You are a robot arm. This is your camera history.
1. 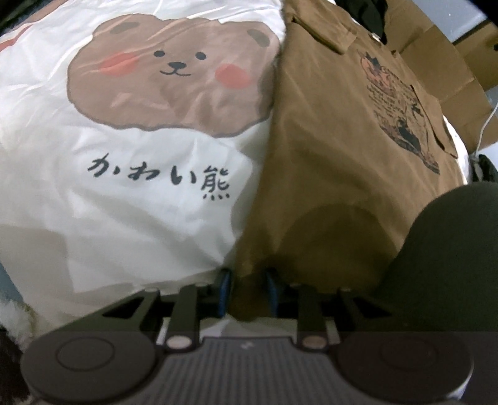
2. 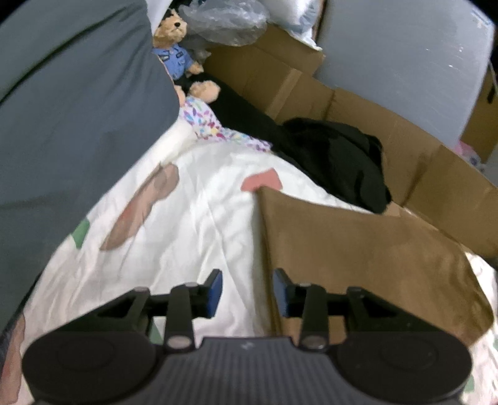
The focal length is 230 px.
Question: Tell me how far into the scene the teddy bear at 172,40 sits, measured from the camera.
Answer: 36.5 cm or so.

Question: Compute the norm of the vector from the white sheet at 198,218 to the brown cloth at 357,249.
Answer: It comes to 26.7 cm.

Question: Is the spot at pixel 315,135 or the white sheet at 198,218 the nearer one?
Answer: Pretty sure it's the white sheet at 198,218.

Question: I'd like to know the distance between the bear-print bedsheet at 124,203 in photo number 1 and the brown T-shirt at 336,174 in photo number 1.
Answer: About 18.0 cm, straight-line.

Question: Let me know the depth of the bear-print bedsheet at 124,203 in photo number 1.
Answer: Close to 14.0 cm.

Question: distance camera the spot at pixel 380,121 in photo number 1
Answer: Approximately 27.1 cm.

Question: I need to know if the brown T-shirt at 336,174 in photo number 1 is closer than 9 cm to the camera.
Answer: no

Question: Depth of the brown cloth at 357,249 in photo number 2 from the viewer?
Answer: 35.8 cm or so.

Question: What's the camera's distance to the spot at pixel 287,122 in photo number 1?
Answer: I'd say 18.9 cm.

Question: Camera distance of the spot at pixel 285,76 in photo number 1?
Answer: Depth: 20.2 cm.

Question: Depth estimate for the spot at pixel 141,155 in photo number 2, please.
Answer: 32.4 cm from the camera.

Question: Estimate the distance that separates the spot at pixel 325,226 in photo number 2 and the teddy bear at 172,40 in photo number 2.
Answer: About 49.5 cm apart.

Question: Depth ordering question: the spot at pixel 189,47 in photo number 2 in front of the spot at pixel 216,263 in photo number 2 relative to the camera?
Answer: no

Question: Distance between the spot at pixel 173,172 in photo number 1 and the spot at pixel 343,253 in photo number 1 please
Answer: About 15.2 cm.

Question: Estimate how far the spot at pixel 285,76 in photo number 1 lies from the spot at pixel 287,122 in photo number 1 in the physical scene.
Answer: Looks like 6.3 cm.

